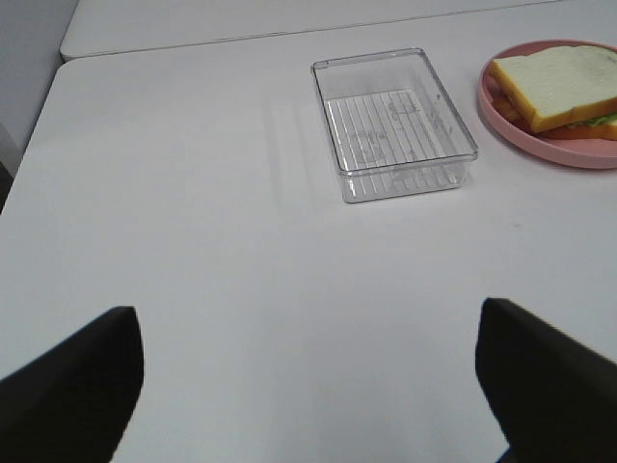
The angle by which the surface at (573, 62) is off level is 1°.
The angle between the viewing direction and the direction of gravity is 38°.
